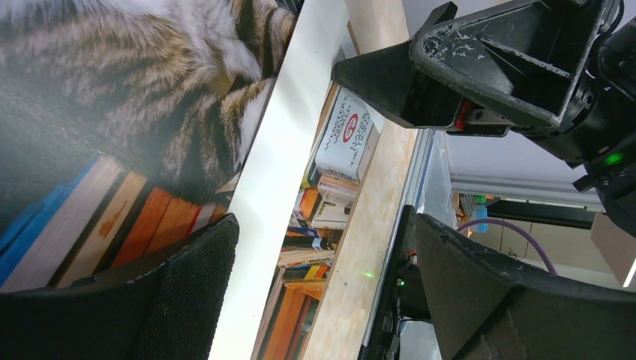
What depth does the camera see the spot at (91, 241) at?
About 10.0 centimeters.
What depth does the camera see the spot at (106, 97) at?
About 9.9 centimeters.
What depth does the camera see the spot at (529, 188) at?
About 63.6 centimeters.
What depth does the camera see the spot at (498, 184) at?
About 65.8 centimeters.
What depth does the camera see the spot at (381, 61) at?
About 22.8 centimeters.
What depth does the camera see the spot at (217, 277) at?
About 12.5 centimeters.
